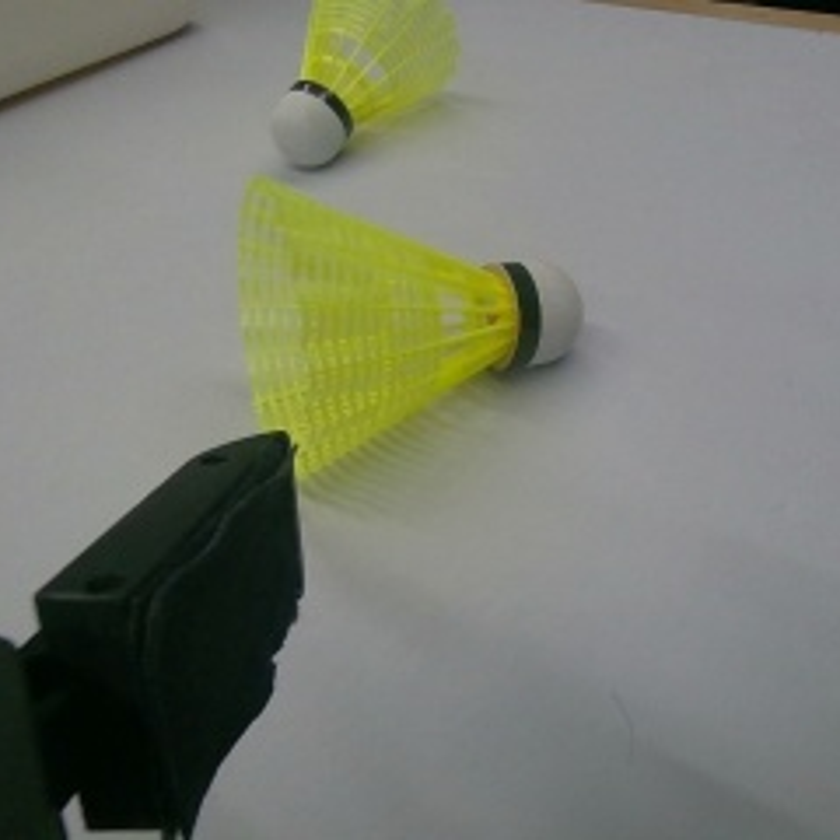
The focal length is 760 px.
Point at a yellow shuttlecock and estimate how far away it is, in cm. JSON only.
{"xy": [379, 43], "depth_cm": 28.8}
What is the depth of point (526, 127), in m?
0.306
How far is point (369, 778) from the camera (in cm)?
12.4
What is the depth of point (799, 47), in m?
0.362
